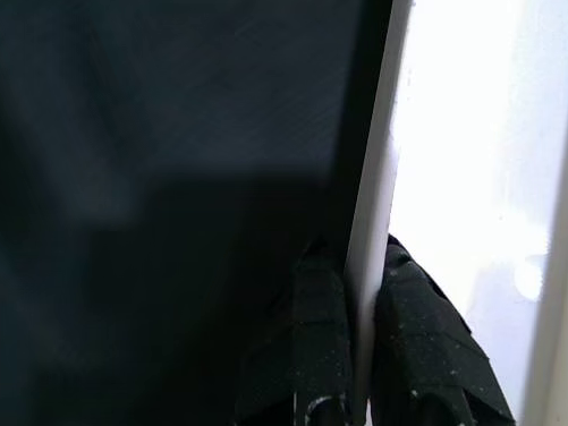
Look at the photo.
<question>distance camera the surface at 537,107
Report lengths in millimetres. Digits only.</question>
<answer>143</answer>
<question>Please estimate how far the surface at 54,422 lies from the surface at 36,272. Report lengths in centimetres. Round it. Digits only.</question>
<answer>4</answer>
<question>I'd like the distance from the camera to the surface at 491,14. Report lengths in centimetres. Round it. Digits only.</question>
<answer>14</answer>
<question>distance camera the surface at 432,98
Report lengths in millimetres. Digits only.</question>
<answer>135</answer>
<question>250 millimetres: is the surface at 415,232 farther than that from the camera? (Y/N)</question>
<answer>N</answer>
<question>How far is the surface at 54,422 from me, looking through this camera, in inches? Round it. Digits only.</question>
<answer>5</answer>
